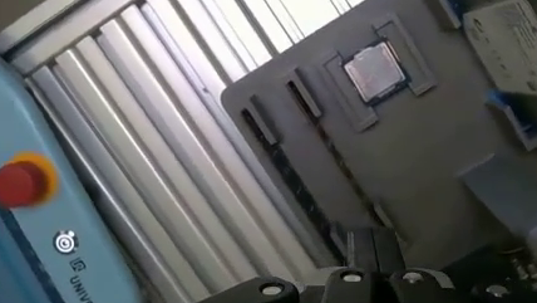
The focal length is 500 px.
From this view, does the square chip appear narrower than 1 centimetre?
A. Yes B. No
B
In the wrist camera image, does the square chip need to be moved right or left to be at the pale blue control pendant?
A. left B. right
A
To bring the pale blue control pendant to the grey parts holder at x=435, y=164, should the robot move it toward the left or the right side of the image?
A. right B. left
A
Up or down in the image: which way must the pale blue control pendant move to reach the grey parts holder at x=435, y=164?
A. up B. down
A
Which is it in the photo: is the square chip up or down from the grey parts holder at x=435, y=164?
A. up B. down
A
